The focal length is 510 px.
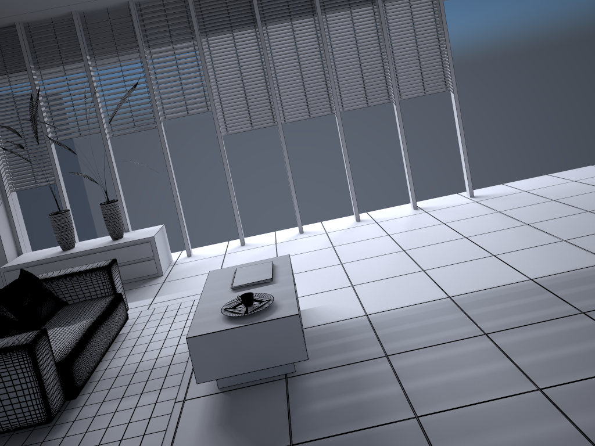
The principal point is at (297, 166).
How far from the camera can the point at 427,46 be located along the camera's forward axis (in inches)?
244

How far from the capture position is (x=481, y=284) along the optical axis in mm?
3742

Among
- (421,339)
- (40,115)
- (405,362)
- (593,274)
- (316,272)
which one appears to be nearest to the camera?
(405,362)

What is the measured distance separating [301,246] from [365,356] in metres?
2.63

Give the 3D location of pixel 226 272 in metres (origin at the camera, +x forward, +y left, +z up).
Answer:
(3.94, 0.54, -0.82)

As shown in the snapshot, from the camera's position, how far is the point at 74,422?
2961 mm

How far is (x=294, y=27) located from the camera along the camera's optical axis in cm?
607

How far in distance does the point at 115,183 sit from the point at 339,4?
11.1ft

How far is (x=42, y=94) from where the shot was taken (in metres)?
5.99

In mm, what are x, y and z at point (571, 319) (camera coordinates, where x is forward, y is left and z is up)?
(3014, -1612, -901)

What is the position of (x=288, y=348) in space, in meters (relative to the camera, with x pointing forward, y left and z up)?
(2.91, 0.05, -1.04)

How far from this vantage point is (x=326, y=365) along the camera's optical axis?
9.98 feet

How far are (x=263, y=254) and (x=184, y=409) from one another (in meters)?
2.82

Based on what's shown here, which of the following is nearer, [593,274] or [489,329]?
[489,329]

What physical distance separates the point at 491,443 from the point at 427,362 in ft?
2.35

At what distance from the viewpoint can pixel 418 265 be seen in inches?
173

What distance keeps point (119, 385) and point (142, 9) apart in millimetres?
4248

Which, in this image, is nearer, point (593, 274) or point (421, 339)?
point (421, 339)

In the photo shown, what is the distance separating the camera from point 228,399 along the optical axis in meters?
2.88

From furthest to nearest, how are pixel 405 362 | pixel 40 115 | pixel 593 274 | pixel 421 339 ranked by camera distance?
1. pixel 40 115
2. pixel 593 274
3. pixel 421 339
4. pixel 405 362

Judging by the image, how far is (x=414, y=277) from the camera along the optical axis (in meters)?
4.12

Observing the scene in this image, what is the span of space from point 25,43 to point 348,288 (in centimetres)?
456

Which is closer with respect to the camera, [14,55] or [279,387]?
[279,387]
